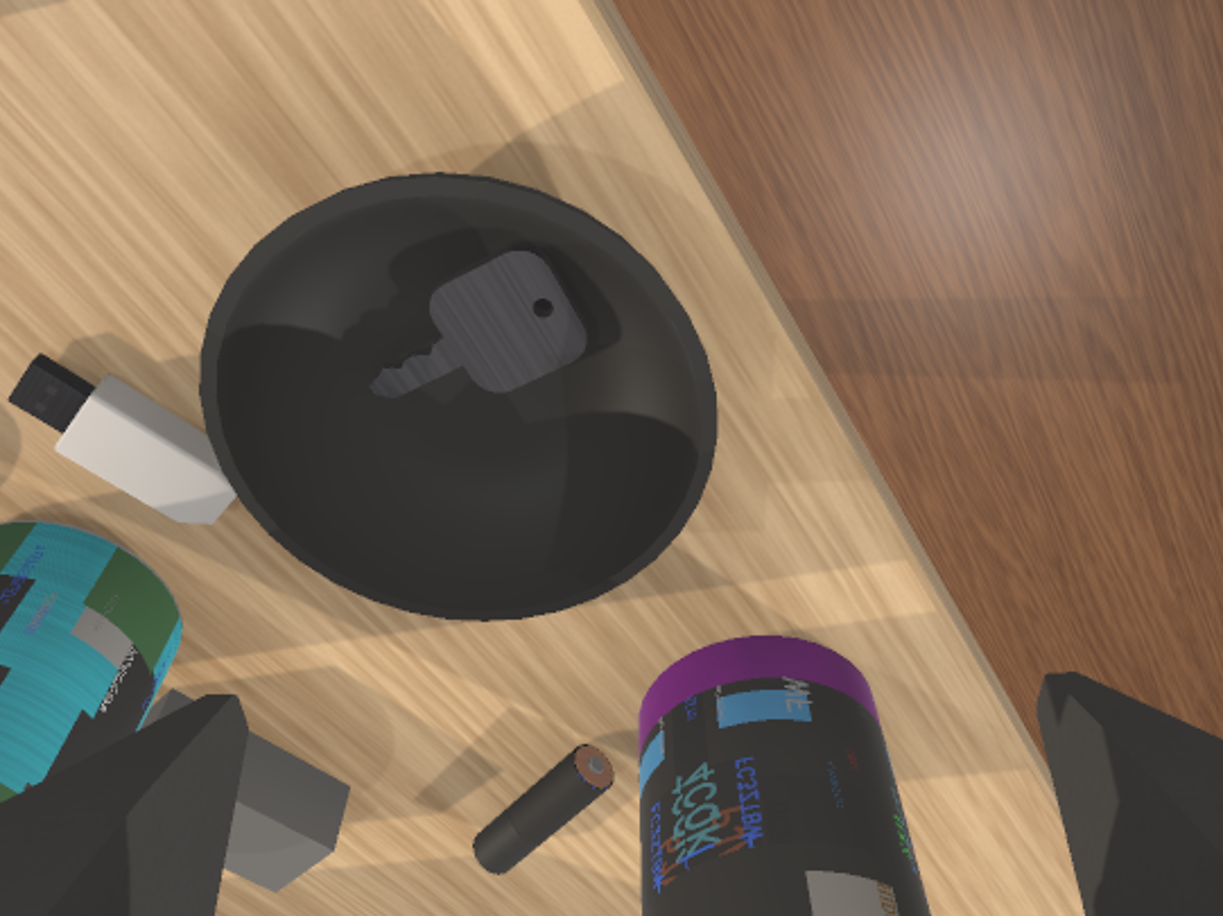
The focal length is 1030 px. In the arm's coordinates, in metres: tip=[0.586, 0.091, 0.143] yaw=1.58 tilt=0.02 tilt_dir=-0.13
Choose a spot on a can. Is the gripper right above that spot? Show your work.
Can: pixel (28, 663)
Going straight down, the gripper lands at: (632, 321)
Offset right in the picture ~ -0.121 m
Offset up in the picture ~ -0.053 m
Picture right, in the arm's axes = (cos(yaw), sin(yaw)) = (cos(1.58), sin(1.58)) = (-0.009, 1.000)
Picture up, in the arm's axes = (-sin(yaw), cos(yaw)) = (-1.000, -0.009)
Move = offset right * picture right + offset up * picture up = -0.121 * (-0.009, 1.000) + (-0.053) * (-1.000, -0.009) = (0.054, -0.121) m
New position = tip + move = (0.586, 0.091) + (0.054, -0.121) = (0.640, -0.030) m
Distance to move = sqrt(0.054**2 + (-0.121)**2) = 0.133 m
Lined up (within 0.02 m)? 0.133 >= 0.02, so no
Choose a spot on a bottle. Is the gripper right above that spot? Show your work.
Bottle: pixel (778, 813)
Going straight down, the gripper lands at: (632, 321)
Offset right in the picture ~ 0.028 m
Offset up in the picture ~ -0.093 m
Picture right, in the arm's axes = (cos(yaw), sin(yaw)) = (cos(1.58), sin(1.58)) = (-0.009, 1.000)
Picture up, in the arm's axes = (-sin(yaw), cos(yaw)) = (-1.000, -0.009)
Move = offset right * picture right + offset up * picture up = 0.028 * (-0.009, 1.000) + (-0.093) * (-1.000, -0.009) = (0.093, 0.029) m
New position = tip + move = (0.586, 0.091) + (0.093, 0.029) = (0.679, 0.120) m
Distance to move = sqrt(0.093**2 + 0.029**2) = 0.097 m
Lined up (within 0.02 m)? 0.097 >= 0.02, so no
